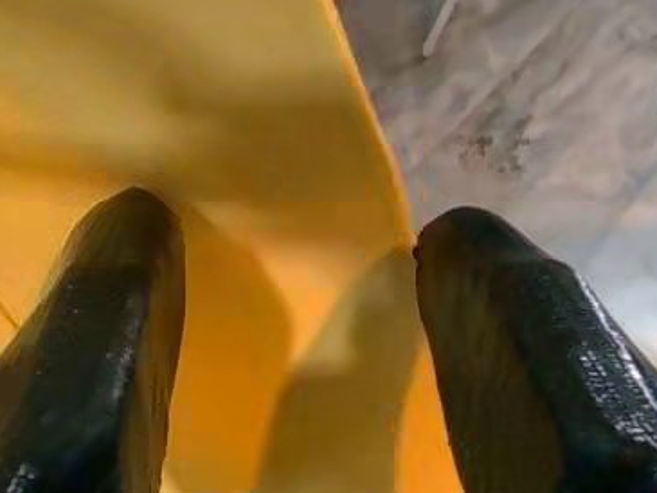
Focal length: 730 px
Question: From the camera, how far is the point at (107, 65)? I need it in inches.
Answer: 3.4 inches

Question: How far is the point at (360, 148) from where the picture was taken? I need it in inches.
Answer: 3.7 inches

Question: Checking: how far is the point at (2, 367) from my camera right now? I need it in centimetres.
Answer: 6.4 centimetres

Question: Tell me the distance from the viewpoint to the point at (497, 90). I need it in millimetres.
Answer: 1297 millimetres

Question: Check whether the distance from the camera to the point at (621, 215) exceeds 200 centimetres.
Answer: nope

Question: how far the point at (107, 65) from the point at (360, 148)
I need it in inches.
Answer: 1.3 inches

